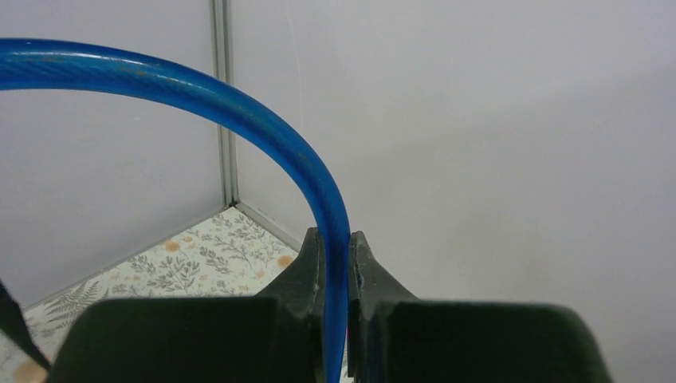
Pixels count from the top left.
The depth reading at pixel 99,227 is 697 mm.
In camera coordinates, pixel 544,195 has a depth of 468 mm.
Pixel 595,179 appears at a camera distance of 425 mm.
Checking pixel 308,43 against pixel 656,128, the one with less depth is pixel 656,128.
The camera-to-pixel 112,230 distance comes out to 722 mm.
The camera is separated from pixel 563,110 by 418 mm.
